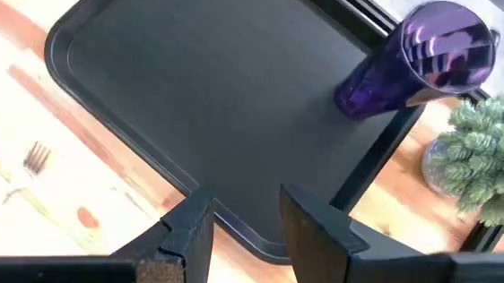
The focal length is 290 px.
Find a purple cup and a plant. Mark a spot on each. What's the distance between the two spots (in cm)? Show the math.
Purple cup: at (430, 64), depth: about 31.8 cm
Plant: at (471, 160), depth: about 31.2 cm
Offset across the image: about 11.4 cm
Depth offset = 31.8 - 31.2 = 0.6 cm
Total distance = sqrt(offset across the image^2 + depth offset^2) = sqrt(11.4^2 + 0.6^2) = 11.4 cm
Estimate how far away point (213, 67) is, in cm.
41.2
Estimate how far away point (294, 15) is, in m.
0.43
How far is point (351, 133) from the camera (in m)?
0.41
